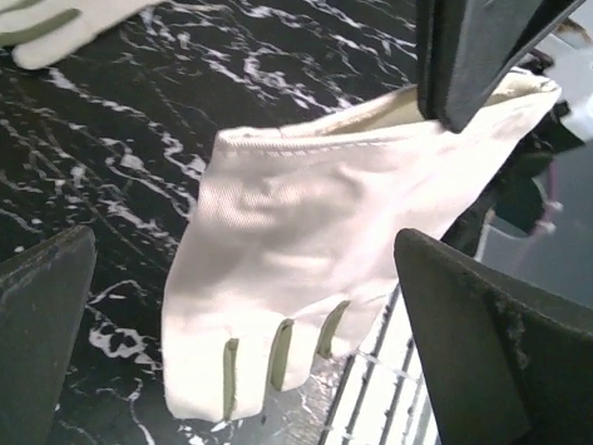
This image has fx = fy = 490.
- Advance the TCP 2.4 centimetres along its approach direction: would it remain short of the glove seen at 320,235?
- No
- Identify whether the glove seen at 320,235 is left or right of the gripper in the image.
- Right
